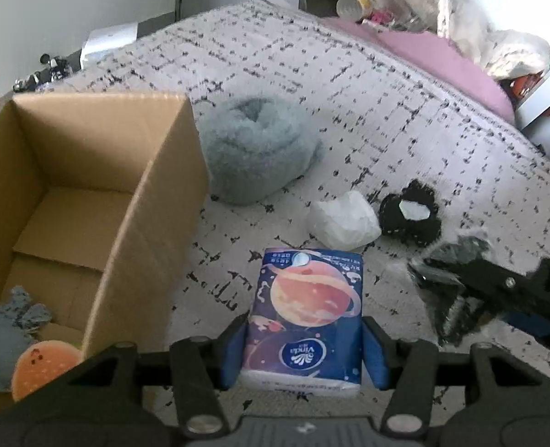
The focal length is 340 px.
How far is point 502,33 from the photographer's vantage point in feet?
1.748

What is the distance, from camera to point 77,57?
103.4 centimetres

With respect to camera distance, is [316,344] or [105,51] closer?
[316,344]

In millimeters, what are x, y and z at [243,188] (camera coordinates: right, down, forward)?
(-23, -25, 245)

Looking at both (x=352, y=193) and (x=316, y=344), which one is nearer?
(x=316, y=344)

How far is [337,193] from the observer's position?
0.281 meters

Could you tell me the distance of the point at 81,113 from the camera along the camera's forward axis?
0.191 meters

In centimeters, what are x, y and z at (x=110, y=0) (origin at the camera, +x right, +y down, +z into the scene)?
(-67.5, -89.2, 102.9)

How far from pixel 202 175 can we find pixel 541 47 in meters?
0.694

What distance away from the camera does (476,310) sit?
0.160 m

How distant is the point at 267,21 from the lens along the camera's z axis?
17.30 inches

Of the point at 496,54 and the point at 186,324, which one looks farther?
the point at 496,54

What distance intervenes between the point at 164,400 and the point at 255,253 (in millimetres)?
117

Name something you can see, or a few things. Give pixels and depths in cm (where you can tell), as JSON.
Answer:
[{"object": "blue tissue pack", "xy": [308, 312], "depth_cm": 12.9}, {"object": "grey plush", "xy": [6, 340]}, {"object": "pink pillow", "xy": [437, 60], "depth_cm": 46.7}, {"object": "open cardboard box", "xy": [94, 193], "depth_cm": 24.5}, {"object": "orange burger-like toy", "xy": [40, 363], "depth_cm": 14.1}]

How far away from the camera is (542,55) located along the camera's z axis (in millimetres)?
419

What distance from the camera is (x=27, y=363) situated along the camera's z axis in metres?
0.139

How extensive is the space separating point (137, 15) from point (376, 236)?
1.483 meters

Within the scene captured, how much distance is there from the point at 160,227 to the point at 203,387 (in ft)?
0.345
